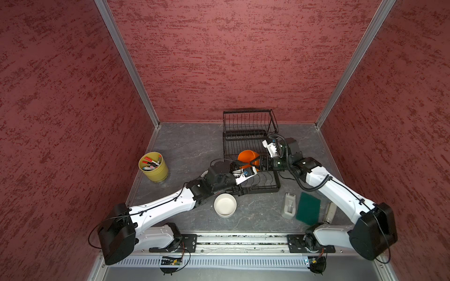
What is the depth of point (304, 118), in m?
1.245
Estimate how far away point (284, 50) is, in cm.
87.3
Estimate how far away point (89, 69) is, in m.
0.677
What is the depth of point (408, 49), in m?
0.651
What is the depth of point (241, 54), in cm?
88.5
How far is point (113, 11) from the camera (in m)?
0.756
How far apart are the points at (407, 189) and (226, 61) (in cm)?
96.2
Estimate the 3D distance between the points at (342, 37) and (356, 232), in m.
0.869
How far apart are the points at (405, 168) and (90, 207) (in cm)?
124.5
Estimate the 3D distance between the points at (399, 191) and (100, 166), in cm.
124.2
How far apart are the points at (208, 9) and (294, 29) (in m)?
0.403
